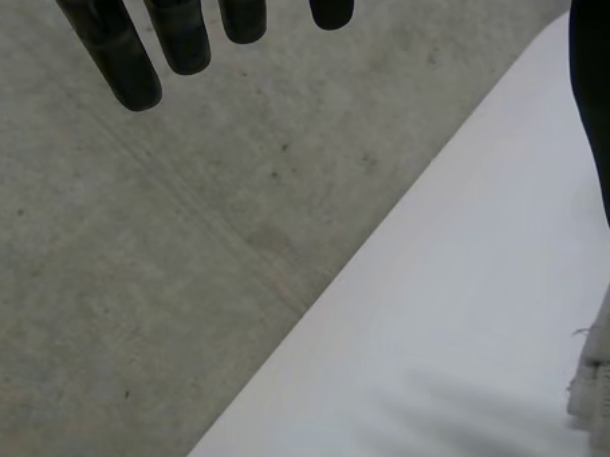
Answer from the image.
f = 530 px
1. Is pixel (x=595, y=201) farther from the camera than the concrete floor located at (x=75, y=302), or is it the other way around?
The concrete floor located at (x=75, y=302)
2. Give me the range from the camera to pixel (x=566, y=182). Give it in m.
0.426 m
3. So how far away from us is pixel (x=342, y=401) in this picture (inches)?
17.2 in
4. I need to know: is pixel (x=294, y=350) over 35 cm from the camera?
Yes
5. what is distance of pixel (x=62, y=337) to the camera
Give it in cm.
58.6 cm
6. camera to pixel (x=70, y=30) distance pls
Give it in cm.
61.1 cm
